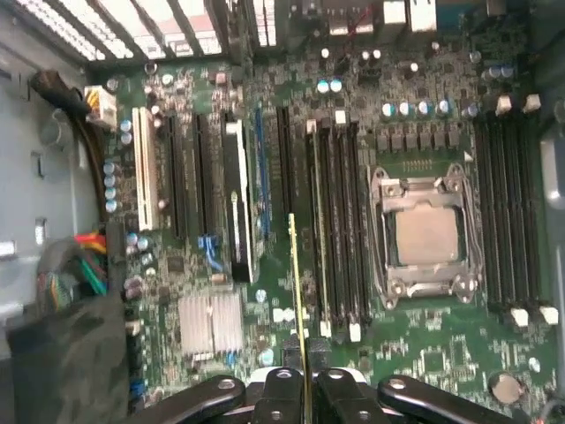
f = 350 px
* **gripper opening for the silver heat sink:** 4.4 centimeters.
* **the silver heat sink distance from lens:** 24.8 centimeters.
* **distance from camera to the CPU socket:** 24.9 centimeters.
